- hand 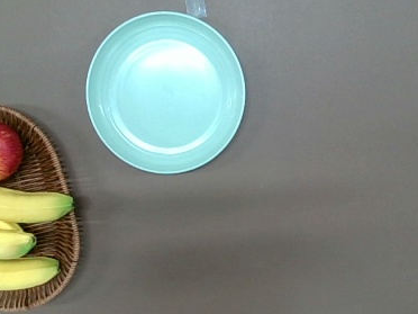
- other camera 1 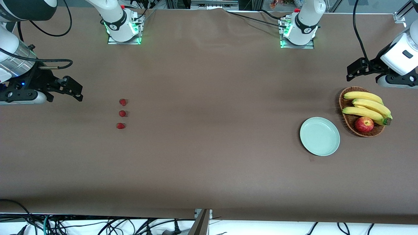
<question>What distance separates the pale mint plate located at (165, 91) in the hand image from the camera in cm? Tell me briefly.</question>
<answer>The pale mint plate located at (165, 91) in the hand image sits about 55.4 cm away.</answer>
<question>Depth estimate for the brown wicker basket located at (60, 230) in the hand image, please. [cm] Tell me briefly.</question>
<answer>Roughly 57.3 cm from the viewpoint.</answer>
